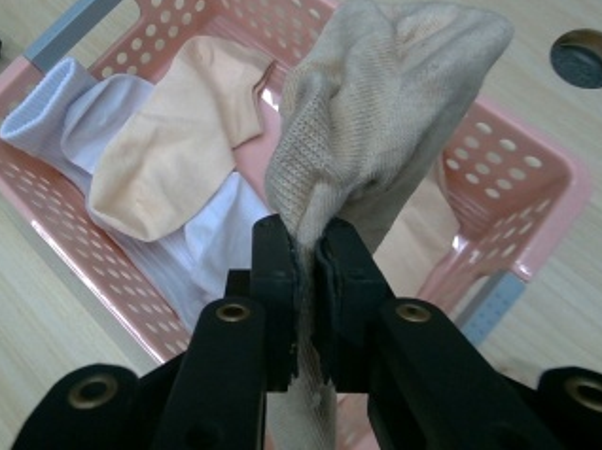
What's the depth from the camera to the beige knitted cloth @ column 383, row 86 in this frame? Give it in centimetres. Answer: 9.1 centimetres.
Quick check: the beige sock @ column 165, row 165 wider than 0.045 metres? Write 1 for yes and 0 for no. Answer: 1
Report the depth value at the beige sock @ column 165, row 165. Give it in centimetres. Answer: 28.8 centimetres.
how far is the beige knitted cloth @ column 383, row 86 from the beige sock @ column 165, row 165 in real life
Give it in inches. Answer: 8.6 inches.
